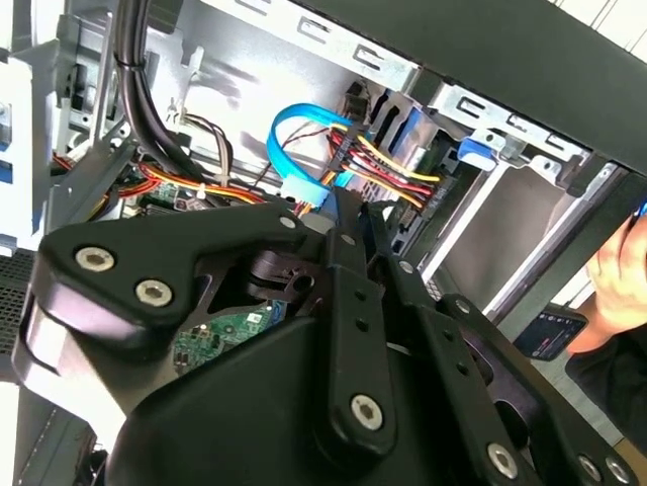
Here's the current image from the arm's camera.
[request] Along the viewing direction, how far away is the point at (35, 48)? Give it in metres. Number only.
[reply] 0.121
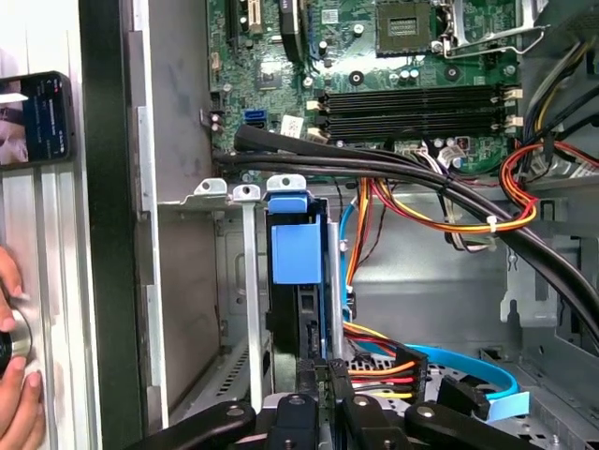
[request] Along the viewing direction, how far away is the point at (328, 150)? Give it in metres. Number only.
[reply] 0.232
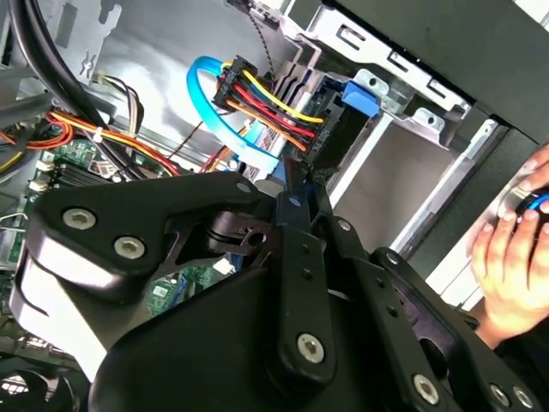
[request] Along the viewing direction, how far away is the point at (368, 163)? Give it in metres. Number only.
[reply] 0.290
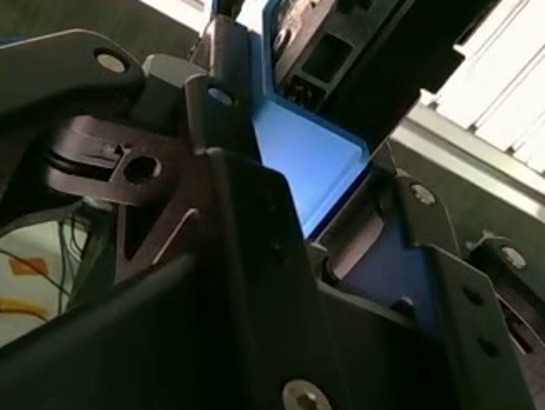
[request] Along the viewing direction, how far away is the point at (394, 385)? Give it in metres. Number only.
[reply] 0.087
